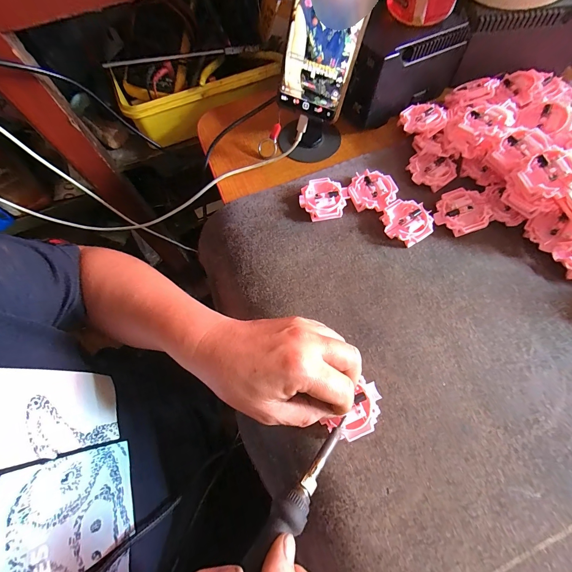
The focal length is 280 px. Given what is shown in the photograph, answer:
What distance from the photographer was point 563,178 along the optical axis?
0.271 metres

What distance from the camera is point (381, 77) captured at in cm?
32.1

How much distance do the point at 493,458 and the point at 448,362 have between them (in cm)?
8.1

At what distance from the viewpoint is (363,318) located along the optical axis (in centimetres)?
28.3

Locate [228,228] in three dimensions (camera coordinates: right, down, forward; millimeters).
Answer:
(-68, -68, 334)

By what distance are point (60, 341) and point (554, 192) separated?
481 millimetres

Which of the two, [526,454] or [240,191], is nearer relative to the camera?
[526,454]

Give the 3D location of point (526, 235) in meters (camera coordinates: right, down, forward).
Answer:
(0.259, -0.055, 0.305)

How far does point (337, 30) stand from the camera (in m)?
0.274

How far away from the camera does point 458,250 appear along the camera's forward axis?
1.010 feet

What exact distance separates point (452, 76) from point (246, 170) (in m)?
0.311

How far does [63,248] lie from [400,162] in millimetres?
394

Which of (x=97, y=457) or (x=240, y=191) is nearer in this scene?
(x=97, y=457)

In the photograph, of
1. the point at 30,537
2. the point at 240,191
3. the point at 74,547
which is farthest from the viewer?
the point at 240,191

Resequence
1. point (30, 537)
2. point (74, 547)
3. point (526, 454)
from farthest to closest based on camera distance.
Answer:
point (526, 454), point (74, 547), point (30, 537)

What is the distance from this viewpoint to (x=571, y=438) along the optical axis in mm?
239

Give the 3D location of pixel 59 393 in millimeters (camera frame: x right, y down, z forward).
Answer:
(-181, 87, 227)

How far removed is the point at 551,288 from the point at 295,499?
0.315 metres

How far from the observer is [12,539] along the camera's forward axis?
0.173 m

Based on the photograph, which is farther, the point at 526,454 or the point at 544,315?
the point at 544,315

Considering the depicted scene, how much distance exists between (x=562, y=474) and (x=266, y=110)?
486mm

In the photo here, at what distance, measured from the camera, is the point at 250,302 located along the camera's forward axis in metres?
0.299

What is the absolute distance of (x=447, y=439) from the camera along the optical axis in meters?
0.242
